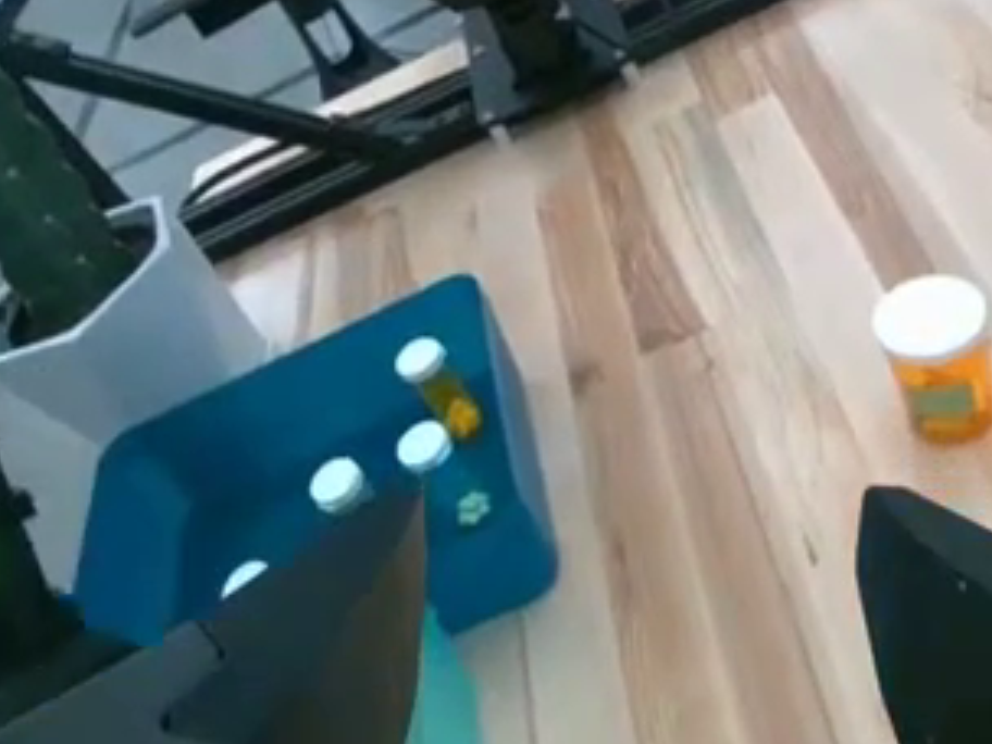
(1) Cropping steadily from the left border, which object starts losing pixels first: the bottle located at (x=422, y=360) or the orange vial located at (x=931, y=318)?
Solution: the bottle
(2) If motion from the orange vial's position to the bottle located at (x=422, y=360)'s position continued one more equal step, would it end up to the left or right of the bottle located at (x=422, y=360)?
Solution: left
